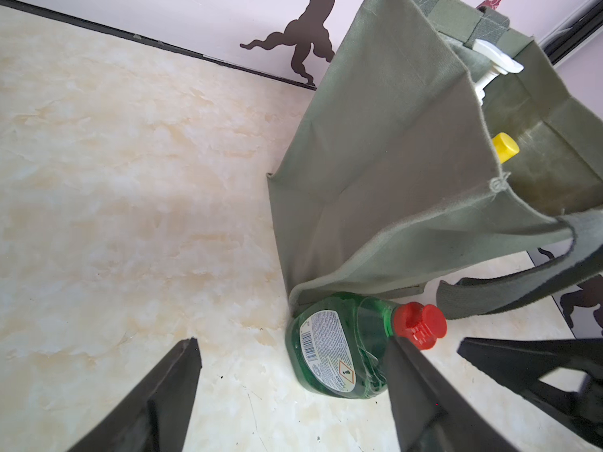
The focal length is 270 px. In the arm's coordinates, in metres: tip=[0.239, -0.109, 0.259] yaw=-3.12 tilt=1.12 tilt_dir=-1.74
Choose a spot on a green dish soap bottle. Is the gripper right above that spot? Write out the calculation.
Green dish soap bottle: at (337, 336)
Going straight down, the gripper lands at: (206, 388)
Gap right in the image ≈ 0.097 m
Gap up in the image ≈ 0.034 m
Image right, in the arm's axes = (cos(yaw), sin(yaw)) = (cos(-3.12), sin(-3.12)) = (-1.000, -0.022)
Image up, in the arm's axes = (-sin(yaw), cos(yaw)) = (0.022, -1.000)
Move = gap right × image right + gap up × image up = 0.097 × (-1.000, -0.022) + 0.034 × (0.022, -1.000) = (-0.096, -0.036) m
Target = tip + move = (0.239, -0.109) + (-0.096, -0.036) = (0.143, -0.145) m
Distance to move = √((-0.096)² + (-0.036)²) = 0.103 m
Lined up (within 0.02 m)? 0.103 ≥ 0.02, so no
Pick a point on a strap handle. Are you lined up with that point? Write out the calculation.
Strap handle: at (591, 236)
Going straight down, the gripper lands at: (206, 388)
Gap right in the image ≈ 0.152 m
Gap up in the image ≈ 0.053 m
Image right, in the arm's axes = (cos(yaw), sin(yaw)) = (cos(-3.12), sin(-3.12)) = (-1.000, -0.022)
Image up, in the arm's axes = (-sin(yaw), cos(yaw)) = (0.022, -1.000)
Move = gap right × image right + gap up × image up = 0.152 × (-1.000, -0.022) + 0.053 × (0.022, -1.000) = (-0.151, -0.056) m
Target = tip + move = (0.239, -0.109) + (-0.151, -0.056) = (0.088, -0.165) m
Distance to move = √((-0.151)² + (-0.056)²) = 0.161 m
Lined up (within 0.02 m)? 0.161 ≥ 0.02, so no
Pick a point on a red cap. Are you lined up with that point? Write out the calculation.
Red cap: at (420, 325)
Going straight down, the gripper lands at: (206, 388)
Gap right in the image ≈ 0.112 m
Gap up in the image ≈ 0.027 m
Image right, in the arm's axes = (cos(yaw), sin(yaw)) = (cos(-3.12), sin(-3.12)) = (-1.000, -0.022)
Image up, in the arm's axes = (-sin(yaw), cos(yaw)) = (0.022, -1.000)
Move = gap right × image right + gap up × image up = 0.112 × (-1.000, -0.022) + 0.027 × (0.022, -1.000) = (-0.111, -0.029) m
Target = tip + move = (0.239, -0.109) + (-0.111, -0.029) = (0.128, -0.138) m
Distance to move = √((-0.111)² + (-0.029)²) = 0.115 m
Lined up (within 0.02 m)? 0.115 ≥ 0.02, so no
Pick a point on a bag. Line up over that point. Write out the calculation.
Bag: at (393, 114)
Going straight down, the gripper lands at: (206, 388)
Gap right in the image ≈ 0.097 m
Gap up in the image ≈ 0.175 m
Image right, in the arm's axes = (cos(yaw), sin(yaw)) = (cos(-3.12), sin(-3.12)) = (-1.000, -0.022)
Image up, in the arm's axes = (-sin(yaw), cos(yaw)) = (0.022, -1.000)
Move = gap right × image right + gap up × image up = 0.097 × (-1.000, -0.022) + 0.175 × (0.022, -1.000) = (-0.093, -0.177) m
Target = tip + move = (0.239, -0.109) + (-0.093, -0.177) = (0.146, -0.286) m
Distance to move = √((-0.093)² + (-0.177)²) = 0.200 m
Lined up before the move (within 0.02 m)? 0.200 ≥ 0.02, so no
